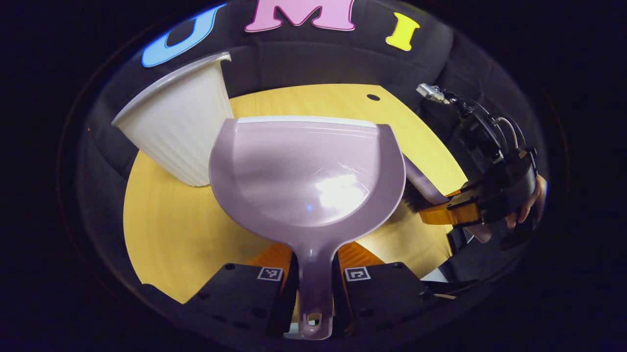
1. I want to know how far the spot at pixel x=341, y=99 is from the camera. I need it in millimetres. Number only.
371
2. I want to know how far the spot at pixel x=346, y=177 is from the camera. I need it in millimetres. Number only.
159
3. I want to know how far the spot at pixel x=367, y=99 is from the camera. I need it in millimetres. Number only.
382
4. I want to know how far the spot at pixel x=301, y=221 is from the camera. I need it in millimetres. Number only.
144
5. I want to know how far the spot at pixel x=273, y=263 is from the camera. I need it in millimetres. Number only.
90
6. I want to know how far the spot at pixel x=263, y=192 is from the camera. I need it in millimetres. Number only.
149
